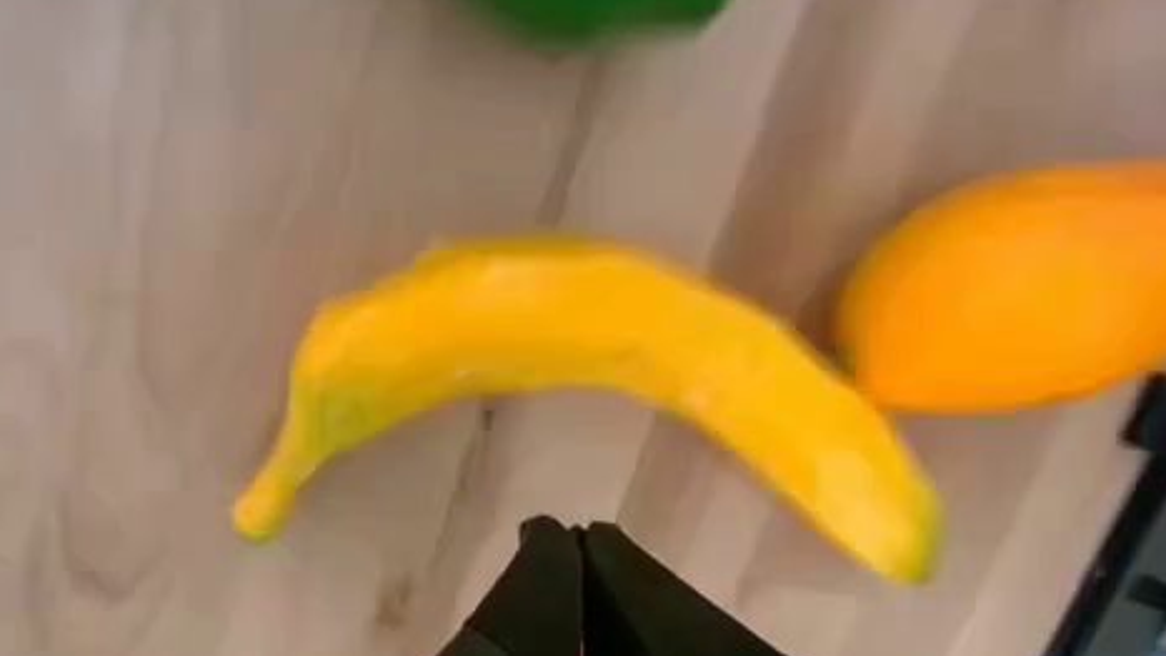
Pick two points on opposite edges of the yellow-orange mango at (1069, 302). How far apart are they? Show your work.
True size: about 5.3 cm
Opposite edges: (1053, 172), (1082, 395)
Size in the image = sqrt((1082 - 1053)^2 + (395 - 172)^2) = 225 px
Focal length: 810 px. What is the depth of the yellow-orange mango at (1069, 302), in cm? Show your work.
Depth = focal length * true size / size in the image = 810 * 5.3 / 225 = 19.1 cm
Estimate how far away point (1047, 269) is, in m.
0.178
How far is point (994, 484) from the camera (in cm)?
25.6
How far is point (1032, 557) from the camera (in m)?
0.270
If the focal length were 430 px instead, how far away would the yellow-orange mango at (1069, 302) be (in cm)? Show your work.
Depth = focal length * true size / size in the image = 430 * 5.3 / 225 = 10.1 cm
